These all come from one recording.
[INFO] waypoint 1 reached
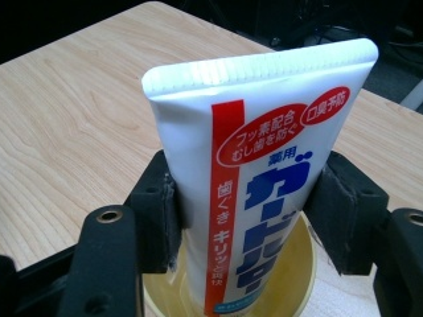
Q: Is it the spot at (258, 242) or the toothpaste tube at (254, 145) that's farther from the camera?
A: spot at (258, 242)
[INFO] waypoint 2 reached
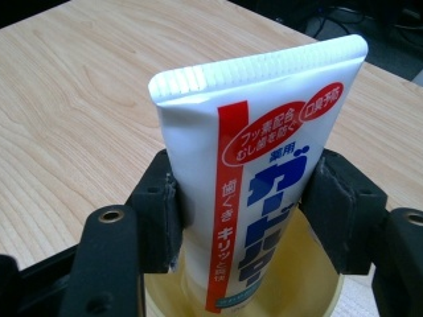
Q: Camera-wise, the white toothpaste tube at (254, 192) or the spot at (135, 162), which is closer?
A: white toothpaste tube at (254, 192)
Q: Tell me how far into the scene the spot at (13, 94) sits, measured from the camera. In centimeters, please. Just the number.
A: 32.0
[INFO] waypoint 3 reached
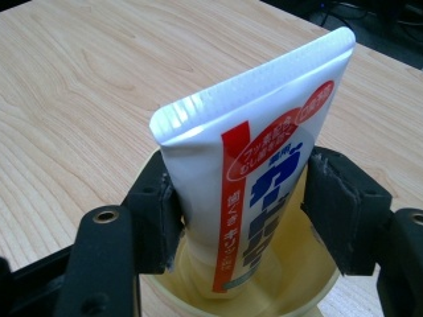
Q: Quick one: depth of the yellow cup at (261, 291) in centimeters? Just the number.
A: 17.5
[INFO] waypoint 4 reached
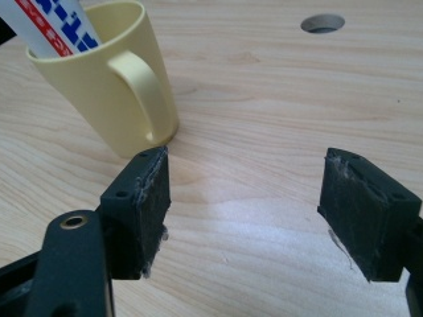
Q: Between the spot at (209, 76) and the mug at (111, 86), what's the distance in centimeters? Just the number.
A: 14.4
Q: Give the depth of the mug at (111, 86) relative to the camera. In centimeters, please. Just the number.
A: 19.1
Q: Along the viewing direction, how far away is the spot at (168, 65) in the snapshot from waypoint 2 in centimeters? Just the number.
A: 34.4
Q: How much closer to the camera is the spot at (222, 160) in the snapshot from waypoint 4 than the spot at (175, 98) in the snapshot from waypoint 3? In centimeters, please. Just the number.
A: 6.2
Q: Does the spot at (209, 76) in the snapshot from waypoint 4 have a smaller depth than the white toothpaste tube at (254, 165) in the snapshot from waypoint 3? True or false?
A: False
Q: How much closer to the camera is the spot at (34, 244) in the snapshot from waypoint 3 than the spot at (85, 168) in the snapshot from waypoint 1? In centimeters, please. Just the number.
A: 8.9
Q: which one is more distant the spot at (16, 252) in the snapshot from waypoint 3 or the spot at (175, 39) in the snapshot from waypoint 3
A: spot at (175, 39) in the snapshot from waypoint 3
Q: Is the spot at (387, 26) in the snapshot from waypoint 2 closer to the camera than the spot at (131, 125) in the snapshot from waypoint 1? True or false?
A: False
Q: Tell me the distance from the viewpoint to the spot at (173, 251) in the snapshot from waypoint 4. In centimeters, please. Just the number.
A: 18.7
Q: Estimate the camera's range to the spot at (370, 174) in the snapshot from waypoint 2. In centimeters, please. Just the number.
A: 24.8
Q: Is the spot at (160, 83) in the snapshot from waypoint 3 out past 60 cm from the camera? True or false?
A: False
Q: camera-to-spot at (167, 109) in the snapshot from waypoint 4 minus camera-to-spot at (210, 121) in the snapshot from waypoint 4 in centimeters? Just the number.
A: -7.0
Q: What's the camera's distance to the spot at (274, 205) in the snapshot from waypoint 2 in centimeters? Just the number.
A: 8.5
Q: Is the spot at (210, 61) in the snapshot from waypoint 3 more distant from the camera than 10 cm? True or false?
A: True
